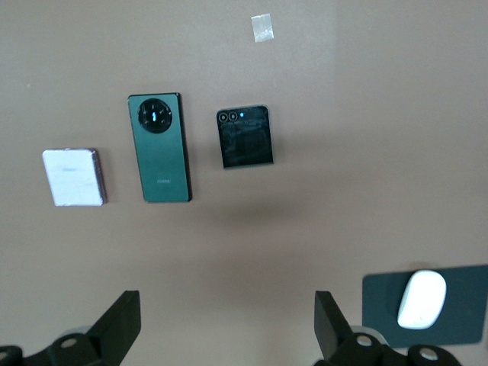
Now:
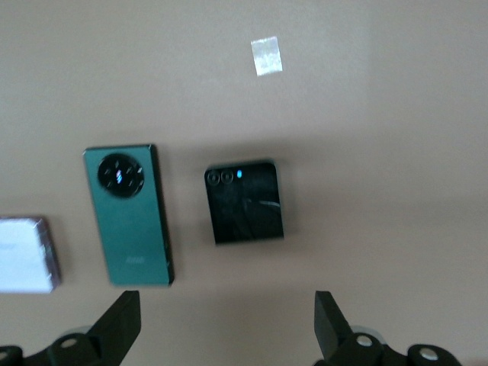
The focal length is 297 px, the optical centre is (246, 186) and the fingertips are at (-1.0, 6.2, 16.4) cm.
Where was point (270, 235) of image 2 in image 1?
[263, 161]
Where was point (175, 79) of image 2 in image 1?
[196, 44]
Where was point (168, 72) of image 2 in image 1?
[191, 38]
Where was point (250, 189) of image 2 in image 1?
[249, 126]
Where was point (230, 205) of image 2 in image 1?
[234, 137]
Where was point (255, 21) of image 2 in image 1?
[254, 1]
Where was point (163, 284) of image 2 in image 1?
[184, 201]
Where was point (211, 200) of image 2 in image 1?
[221, 134]
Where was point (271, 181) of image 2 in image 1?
[264, 120]
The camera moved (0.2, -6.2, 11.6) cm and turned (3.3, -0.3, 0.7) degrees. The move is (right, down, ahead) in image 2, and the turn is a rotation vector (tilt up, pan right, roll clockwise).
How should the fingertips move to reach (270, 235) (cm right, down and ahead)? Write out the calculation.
In image 1: (263, 161)
Lens distortion: small
Without the rotation = (263, 161) rotated by (-3.3, 0.3, -0.7) degrees = (264, 178)
Parallax in y = 178 - 235 = -57 px
Pixels from centre = 178 - 186 = -8 px
Depth = (focal length · move down - pixels from centre · move ahead) / parallax = (297 · (-6.2) - (-8) · 11.6) / (-57) = (-1841.4 - (-92.8)) / (-57) = -1748.6 / (-57) = 30.7 cm
Right of the camera = (x - centre x) · depth / focal length = (270 - 246) · 30.7 / 297 = 2.5 cm
Down from the camera = (y - centre y) · depth / focal length = (235 - 186) · 30.7 / 297 = 5.1 cm
From the fingertips = (right, down, depth) - fingertips = (2.5, 5.1, 30.7) - (-1.0, 6.2, 16.4) = (3.5, -1.1, 14.3) cm
Between the fingers? no
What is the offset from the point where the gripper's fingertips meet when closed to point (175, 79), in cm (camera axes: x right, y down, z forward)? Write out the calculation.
In image 1: (196, 44)
Lens distortion: small
Without the rotation = (196, 44) rotated by (-3.3, 0.3, -0.7) degrees = (197, 65)
Parallax in x = 197 - 175 = 22 px
Pixels from centre = 197 - 246 = -49 px
Depth = (focal length · move right - pixels from centre · move ahead) / parallax = (297 · 0.2 - (-49) · 11.6) / 22 = (59.4 - (-568.4)) / 22 = 627.8 / 22 = 28.5 cm
Right of the camera = (x - centre x) · depth / focal length = (175 - 246) · 28.5 / 297 = -6.8 cm
Down from the camera = (y - centre y) · depth / focal length = (79 - 186) · 28.5 / 297 = -10.3 cm
From the fingertips = (right, down, depth) - fingertips = (-6.8, -10.3, 28.5) - (-1.0, 6.2, 16.4) = (-5.8, -16.5, 12.1) cm
Between the fingers? no
